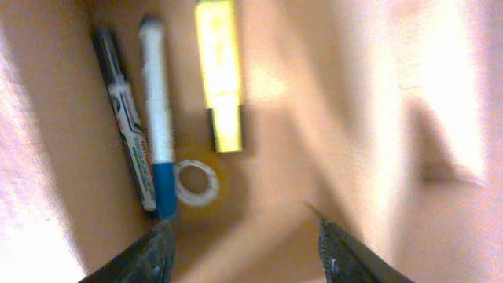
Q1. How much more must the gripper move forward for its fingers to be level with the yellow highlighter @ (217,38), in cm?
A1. 14.1 centimetres

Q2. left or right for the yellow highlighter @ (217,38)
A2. left

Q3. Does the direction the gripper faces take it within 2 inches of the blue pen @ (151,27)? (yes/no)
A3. no

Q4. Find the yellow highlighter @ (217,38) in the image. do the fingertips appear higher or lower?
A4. lower

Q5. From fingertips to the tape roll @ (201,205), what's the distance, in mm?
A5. 135 millimetres

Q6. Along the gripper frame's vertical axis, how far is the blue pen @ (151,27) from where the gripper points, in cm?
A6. up: 6.9 centimetres

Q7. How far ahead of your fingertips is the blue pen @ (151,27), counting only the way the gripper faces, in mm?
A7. 142 millimetres

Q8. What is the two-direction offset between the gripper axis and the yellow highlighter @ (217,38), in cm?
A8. left: 2.6 centimetres, then up: 6.1 centimetres

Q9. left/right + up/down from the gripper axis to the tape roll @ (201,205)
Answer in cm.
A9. left: 4.2 centimetres, then down: 7.2 centimetres

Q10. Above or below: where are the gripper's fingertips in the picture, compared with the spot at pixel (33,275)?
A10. above

